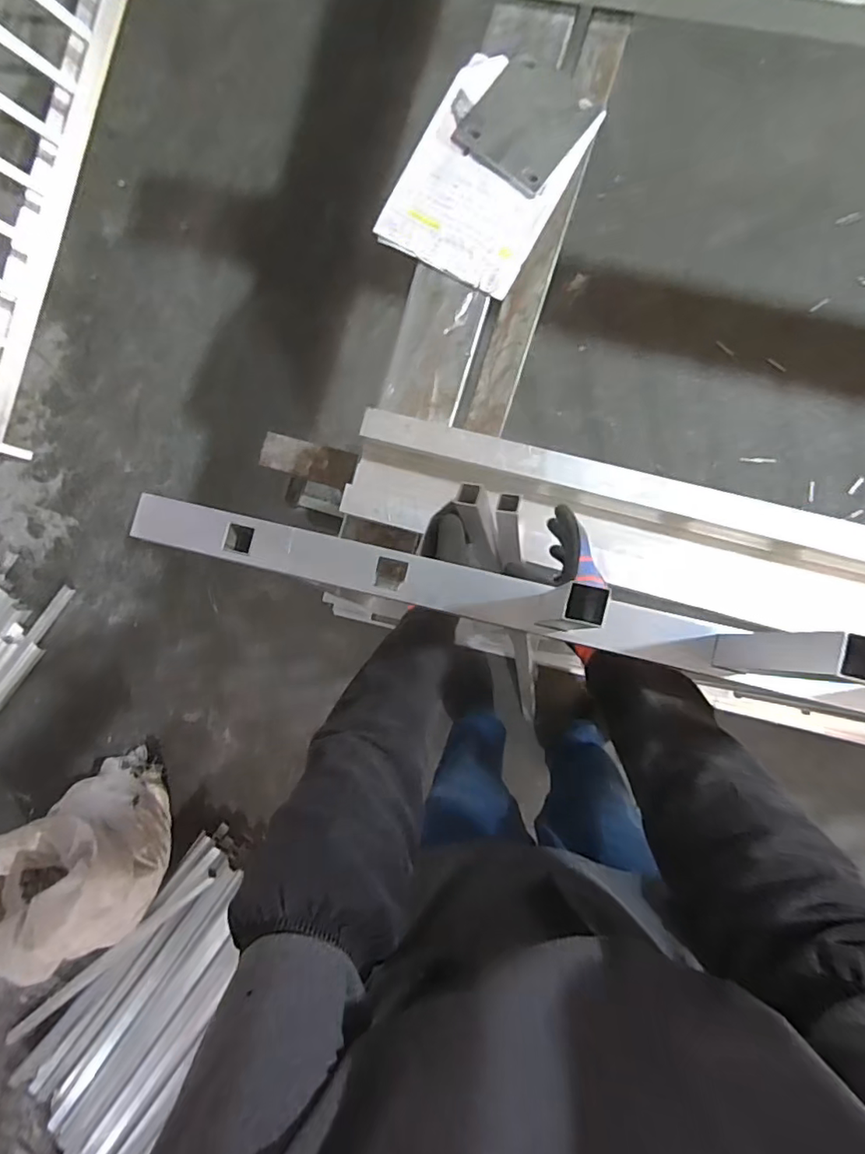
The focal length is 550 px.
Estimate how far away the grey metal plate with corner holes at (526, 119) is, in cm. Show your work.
Edges: (563, 72), (487, 168)
Actual span ≈ 17.2 cm
Span in pixels = sqrt((563 - 487)^2 + (168 - 72)^2) = 122 px
Depth = focal length * actual span / span in pixels = 550 * 17.2 / 122 = 77.5 cm
